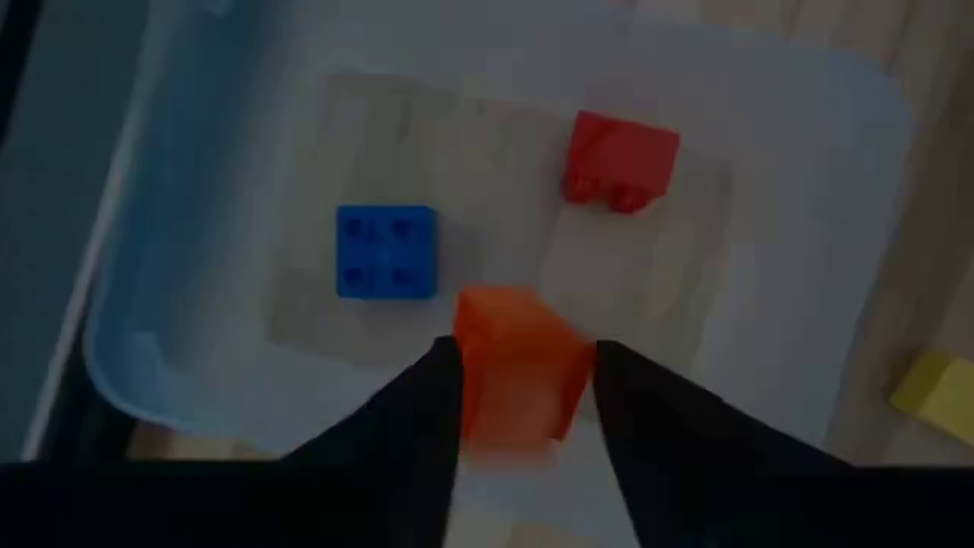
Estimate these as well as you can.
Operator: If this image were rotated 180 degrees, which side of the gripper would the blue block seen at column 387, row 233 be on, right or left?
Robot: right
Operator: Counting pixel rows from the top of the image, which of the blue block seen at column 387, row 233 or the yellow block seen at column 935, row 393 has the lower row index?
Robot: the blue block
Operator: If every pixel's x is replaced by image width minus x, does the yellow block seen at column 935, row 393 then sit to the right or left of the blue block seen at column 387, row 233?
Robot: left
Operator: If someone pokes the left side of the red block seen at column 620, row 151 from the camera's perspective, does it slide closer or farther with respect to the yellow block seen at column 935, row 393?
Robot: closer
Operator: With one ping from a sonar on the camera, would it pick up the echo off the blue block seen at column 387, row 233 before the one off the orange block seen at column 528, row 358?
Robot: no
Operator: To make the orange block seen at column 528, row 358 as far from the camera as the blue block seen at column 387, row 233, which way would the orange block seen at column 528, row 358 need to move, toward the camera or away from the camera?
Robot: away from the camera
